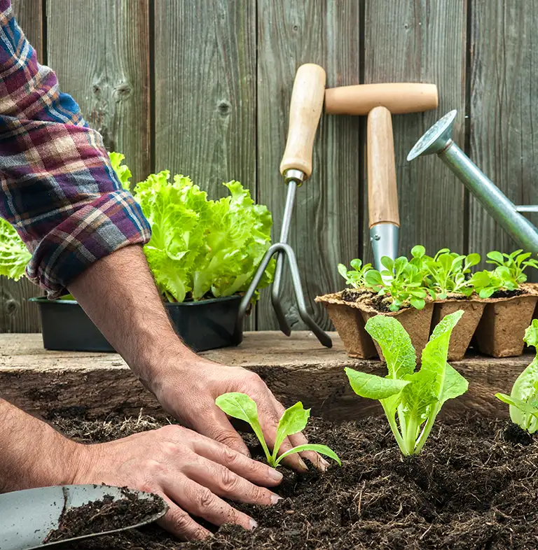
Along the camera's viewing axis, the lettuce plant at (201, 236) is 44.9 inches out.
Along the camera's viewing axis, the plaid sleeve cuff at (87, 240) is 36.9 inches out.
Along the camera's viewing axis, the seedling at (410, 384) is 33.8 inches out.
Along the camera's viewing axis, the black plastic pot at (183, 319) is 44.1 inches out.
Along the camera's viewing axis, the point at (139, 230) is 38.2 inches out.
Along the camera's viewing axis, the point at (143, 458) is 30.5 inches out.
